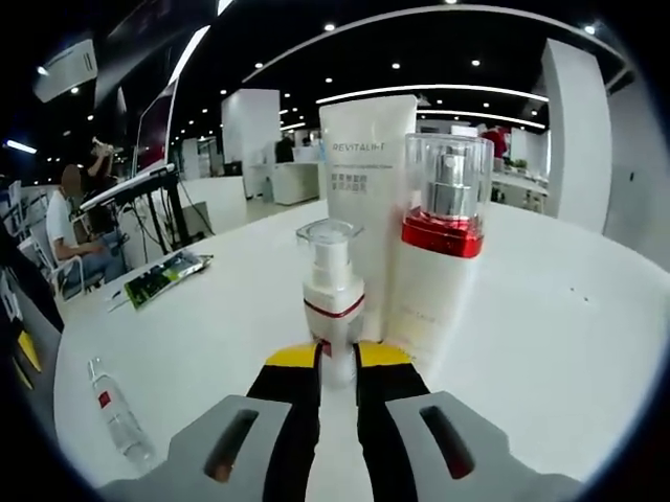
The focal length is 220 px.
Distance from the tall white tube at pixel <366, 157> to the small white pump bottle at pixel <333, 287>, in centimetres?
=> The straight-line distance between the small white pump bottle at pixel <333, 287> and the tall white tube at pixel <366, 157> is 6.6cm.
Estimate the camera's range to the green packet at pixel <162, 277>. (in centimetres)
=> The depth of the green packet at pixel <162, 277> is 28.0cm.
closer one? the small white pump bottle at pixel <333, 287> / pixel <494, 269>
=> From the camera's viewpoint, the closer of the small white pump bottle at pixel <333, 287> and pixel <494, 269> is the small white pump bottle at pixel <333, 287>.
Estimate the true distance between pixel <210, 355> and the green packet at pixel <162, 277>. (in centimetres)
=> The estimated distance from the green packet at pixel <162, 277> to pixel <210, 355> is 21.2cm.
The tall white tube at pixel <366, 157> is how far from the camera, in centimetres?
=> The tall white tube at pixel <366, 157> appears at a camera distance of 10.4cm.
